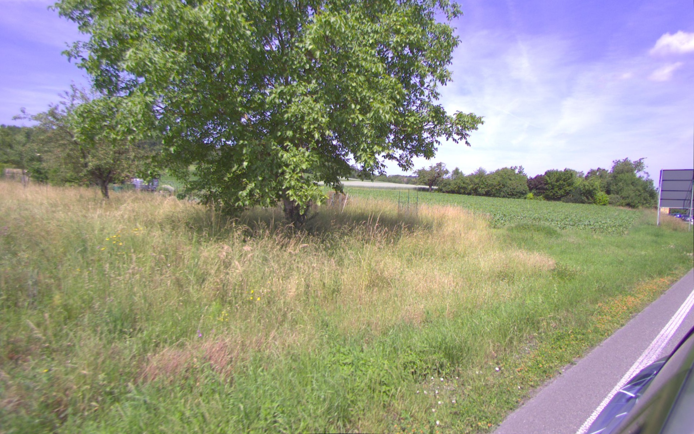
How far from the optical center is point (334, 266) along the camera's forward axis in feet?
23.4

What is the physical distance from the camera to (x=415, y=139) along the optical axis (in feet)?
36.6

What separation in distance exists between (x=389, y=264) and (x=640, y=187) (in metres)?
90.5

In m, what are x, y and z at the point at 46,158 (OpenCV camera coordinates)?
(-13.01, -2.29, 15.77)

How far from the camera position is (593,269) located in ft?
30.1

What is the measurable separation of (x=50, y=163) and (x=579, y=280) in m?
19.8

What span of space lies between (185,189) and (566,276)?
1107 centimetres

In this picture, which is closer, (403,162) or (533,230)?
(403,162)

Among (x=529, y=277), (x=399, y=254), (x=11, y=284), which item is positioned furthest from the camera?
(x=529, y=277)

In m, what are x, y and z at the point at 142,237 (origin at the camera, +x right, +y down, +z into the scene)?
(-3.61, 0.42, 6.50)

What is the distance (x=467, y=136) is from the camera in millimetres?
10073

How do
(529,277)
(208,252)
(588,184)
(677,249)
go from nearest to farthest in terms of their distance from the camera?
(208,252) → (529,277) → (677,249) → (588,184)

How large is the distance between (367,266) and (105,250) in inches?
176

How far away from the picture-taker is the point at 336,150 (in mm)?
11437

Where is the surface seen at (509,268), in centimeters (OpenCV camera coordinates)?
(399, 128, 858)

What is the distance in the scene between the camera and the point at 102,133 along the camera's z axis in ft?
26.5

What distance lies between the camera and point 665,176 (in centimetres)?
3197

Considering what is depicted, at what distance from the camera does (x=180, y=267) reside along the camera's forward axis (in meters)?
5.77

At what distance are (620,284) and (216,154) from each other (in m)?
11.3

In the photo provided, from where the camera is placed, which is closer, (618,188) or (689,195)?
(689,195)

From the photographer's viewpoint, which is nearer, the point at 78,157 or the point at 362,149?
the point at 362,149

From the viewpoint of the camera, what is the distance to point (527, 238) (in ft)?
50.4

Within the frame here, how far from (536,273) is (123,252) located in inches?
363
